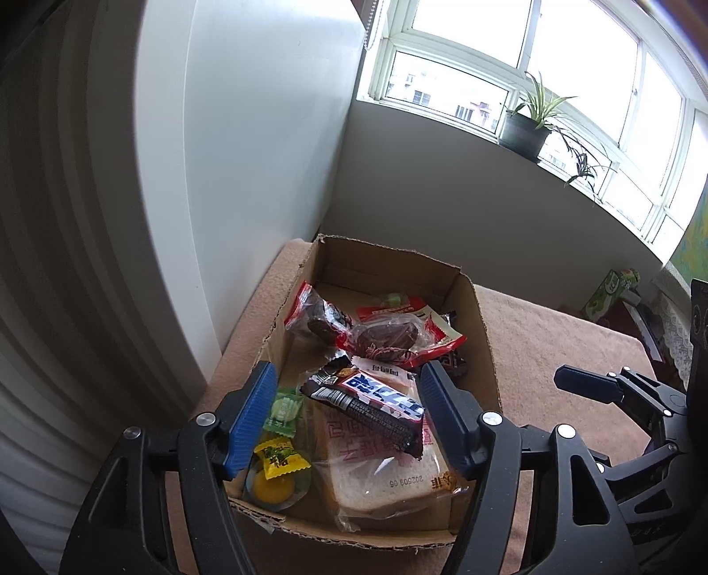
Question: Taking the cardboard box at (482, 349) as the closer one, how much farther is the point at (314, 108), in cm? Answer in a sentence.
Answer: The depth gap between the cardboard box at (482, 349) and the farther point at (314, 108) is 11.3 centimeters.

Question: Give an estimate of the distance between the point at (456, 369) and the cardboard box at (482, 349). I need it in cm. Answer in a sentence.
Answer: Going straight from the point at (456, 369) to the cardboard box at (482, 349) covers 3.1 centimeters.

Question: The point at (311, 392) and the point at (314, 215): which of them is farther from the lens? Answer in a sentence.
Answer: Measured from the camera, the farther of the point at (311, 392) and the point at (314, 215) is the point at (314, 215).

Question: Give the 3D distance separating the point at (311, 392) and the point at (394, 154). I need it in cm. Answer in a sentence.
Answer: The distance of the point at (311, 392) from the point at (394, 154) is about 66.3 centimeters.

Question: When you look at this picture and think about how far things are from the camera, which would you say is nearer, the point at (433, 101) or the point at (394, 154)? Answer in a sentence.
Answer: Of the point at (433, 101) and the point at (394, 154), the one in front from the camera's view is the point at (394, 154).

